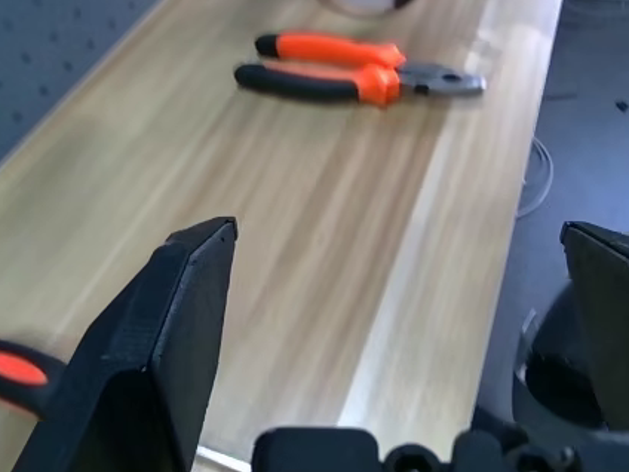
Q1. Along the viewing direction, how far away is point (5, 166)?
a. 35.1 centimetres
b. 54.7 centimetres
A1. a. 35.1 centimetres

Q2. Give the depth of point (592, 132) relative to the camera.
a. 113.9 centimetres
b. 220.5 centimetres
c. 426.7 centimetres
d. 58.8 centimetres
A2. a. 113.9 centimetres

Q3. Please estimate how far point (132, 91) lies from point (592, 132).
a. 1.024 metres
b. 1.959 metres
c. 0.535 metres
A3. a. 1.024 metres

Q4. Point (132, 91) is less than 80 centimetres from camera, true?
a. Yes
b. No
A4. a. Yes

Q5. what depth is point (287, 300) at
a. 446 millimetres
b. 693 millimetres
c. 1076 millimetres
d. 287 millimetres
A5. d. 287 millimetres

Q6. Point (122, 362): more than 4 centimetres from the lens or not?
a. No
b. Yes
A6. b. Yes

